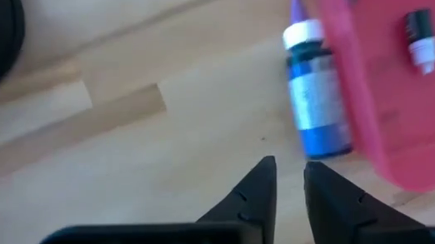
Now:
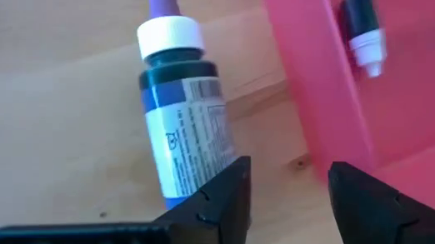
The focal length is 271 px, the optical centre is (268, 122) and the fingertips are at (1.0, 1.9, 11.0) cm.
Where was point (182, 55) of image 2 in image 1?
[309, 45]
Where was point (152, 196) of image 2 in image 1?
[293, 129]
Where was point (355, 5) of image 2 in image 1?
[414, 19]
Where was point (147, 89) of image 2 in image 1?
[290, 66]
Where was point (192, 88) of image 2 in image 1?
[315, 65]
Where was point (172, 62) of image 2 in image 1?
[303, 50]
